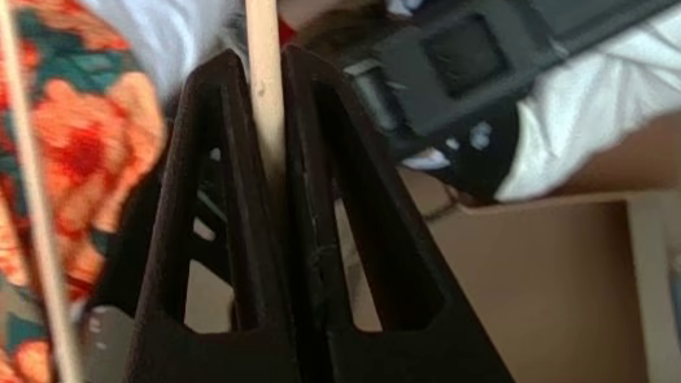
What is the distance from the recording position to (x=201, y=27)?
692mm

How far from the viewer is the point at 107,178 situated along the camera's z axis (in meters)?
0.521

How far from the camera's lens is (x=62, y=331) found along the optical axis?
45.5 cm

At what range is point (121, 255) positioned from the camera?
514mm

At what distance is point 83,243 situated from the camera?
0.505m

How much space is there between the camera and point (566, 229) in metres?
1.658

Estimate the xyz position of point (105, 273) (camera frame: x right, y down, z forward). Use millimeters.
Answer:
(-146, 51, 508)

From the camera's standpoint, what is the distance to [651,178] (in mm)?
1629

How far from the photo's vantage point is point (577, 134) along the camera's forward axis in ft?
4.775

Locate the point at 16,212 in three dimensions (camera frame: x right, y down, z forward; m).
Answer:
(-0.175, 0.012, 0.433)

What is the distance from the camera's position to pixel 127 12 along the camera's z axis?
0.566 meters
